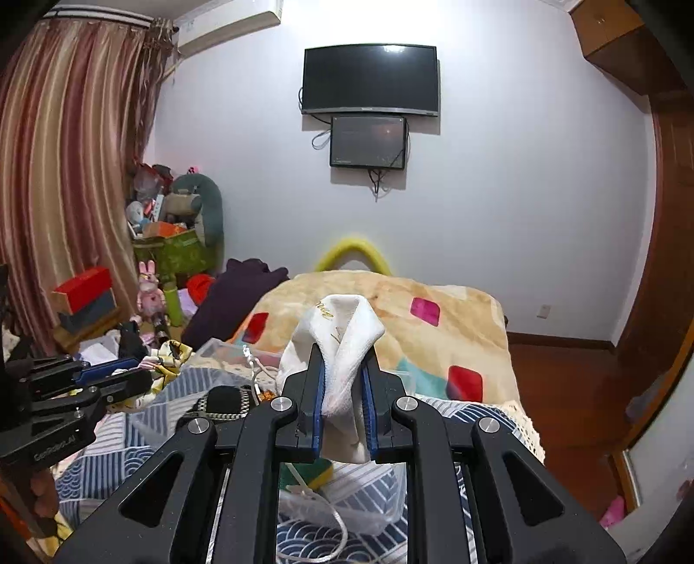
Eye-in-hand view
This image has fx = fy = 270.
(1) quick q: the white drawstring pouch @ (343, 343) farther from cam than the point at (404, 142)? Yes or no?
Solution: No
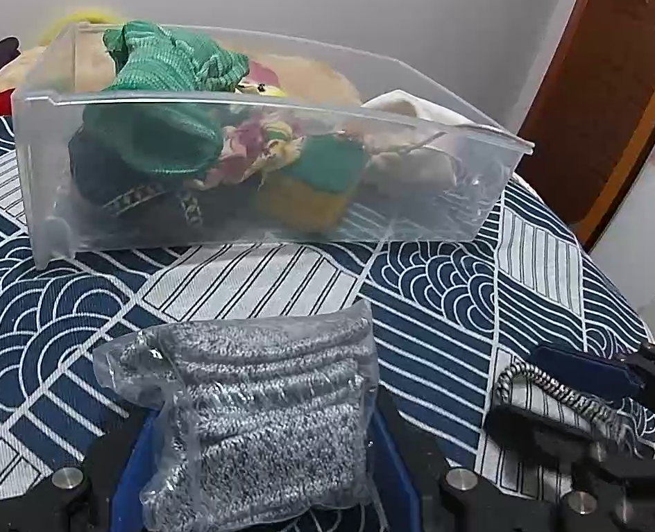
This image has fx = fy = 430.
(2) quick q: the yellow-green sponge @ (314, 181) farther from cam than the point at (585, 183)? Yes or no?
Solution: No
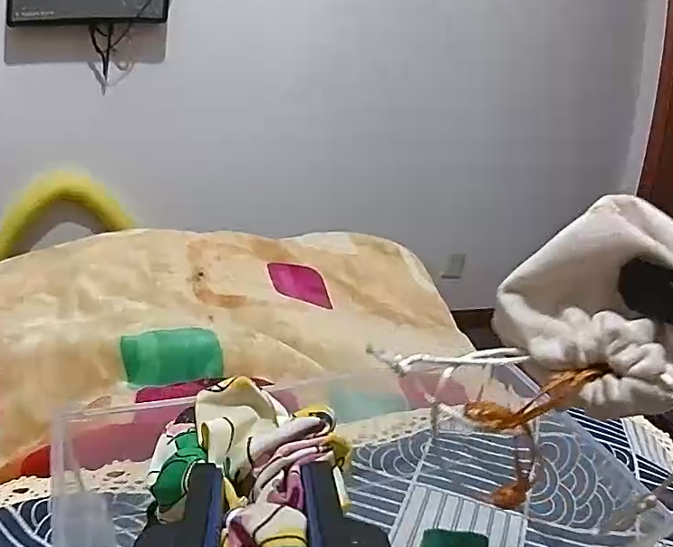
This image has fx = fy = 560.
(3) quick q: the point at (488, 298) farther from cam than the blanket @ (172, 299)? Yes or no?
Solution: Yes
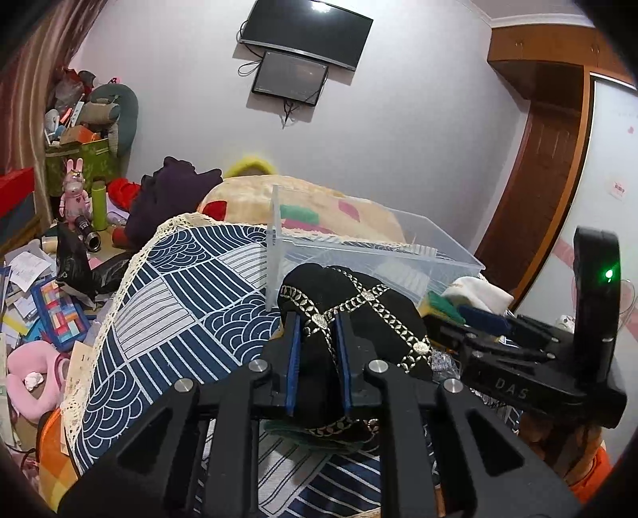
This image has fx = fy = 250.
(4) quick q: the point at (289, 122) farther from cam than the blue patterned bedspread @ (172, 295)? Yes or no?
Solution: Yes
